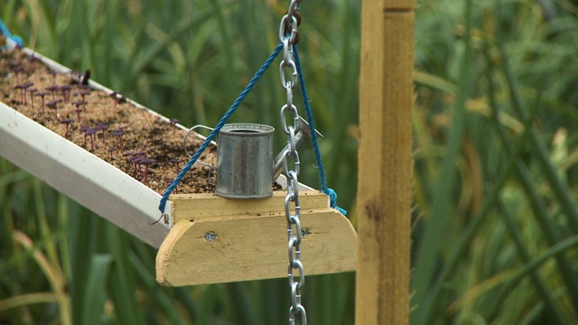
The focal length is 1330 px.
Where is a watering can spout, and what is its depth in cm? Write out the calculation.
Position in the image: (298, 143)
Endpoints: (273, 181), (308, 124)
Span in pixels = sqrt((308 - 273)^2 + (181 - 124)^2) = 67 px
Actual span ≈ 4.8 cm
Depth = focal length * actual span / span in pixels = 1330 * 4.8 / 67 = 95.3 cm
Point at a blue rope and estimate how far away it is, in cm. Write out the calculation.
Position in the image: (219, 125)
Endpoints: (159, 208), (282, 44)
Span in pixels = sqrt((282 - 159)^2 + (208 - 44)^2) = 205 px
Actual span ≈ 14.2 cm
Depth = focal length * actual span / span in pixels = 1330 * 14.2 / 205 = 92.1 cm
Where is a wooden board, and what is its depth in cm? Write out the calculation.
Position in the image: (252, 240)
Endpoints: (160, 249), (355, 233)
Span in pixels = sqrt((355 - 160)^2 + (249 - 233)^2) = 196 px
Actual span ≈ 13.8 cm
Depth = focal length * actual span / span in pixels = 1330 * 13.8 / 196 = 93.6 cm
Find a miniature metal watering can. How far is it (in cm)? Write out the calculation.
Position in the image: (250, 159)
Endpoints: (215, 190), (300, 116)
Span in pixels = sqrt((300 - 215)^2 + (190 - 116)^2) = 113 px
Actual span ≈ 7.9 cm
Depth = focal length * actual span / span in pixels = 1330 * 7.9 / 113 = 93.0 cm
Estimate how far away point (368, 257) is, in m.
0.861
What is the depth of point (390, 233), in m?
0.860
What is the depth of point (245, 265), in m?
0.937
